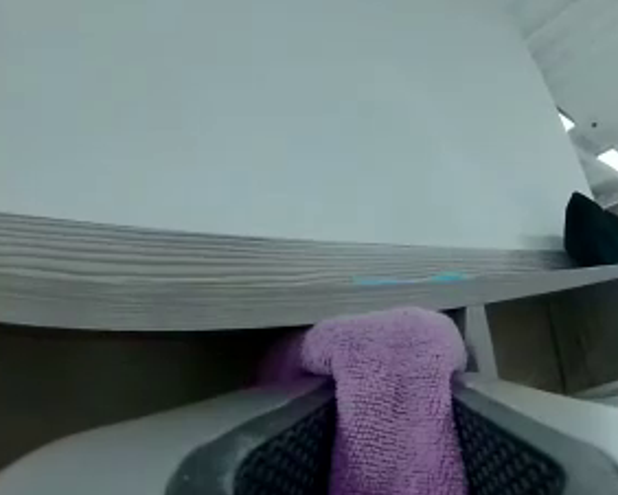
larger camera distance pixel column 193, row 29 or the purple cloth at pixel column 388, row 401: pixel column 193, row 29
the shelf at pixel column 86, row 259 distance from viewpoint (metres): 0.185
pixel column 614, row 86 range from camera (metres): 1.746
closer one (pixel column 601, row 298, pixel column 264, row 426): pixel column 264, row 426
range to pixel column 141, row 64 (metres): 0.241
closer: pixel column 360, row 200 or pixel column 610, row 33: pixel column 360, row 200
